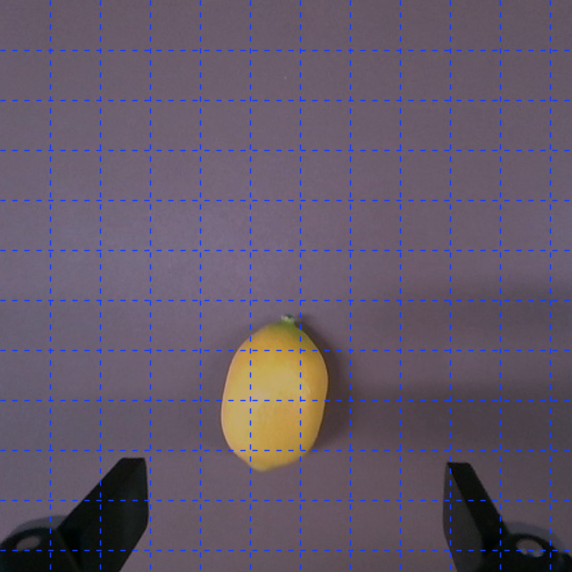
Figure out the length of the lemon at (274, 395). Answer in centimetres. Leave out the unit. 9.6
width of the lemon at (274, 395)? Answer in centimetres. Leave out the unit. 6.2
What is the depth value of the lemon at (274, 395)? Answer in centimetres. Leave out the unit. 28.6
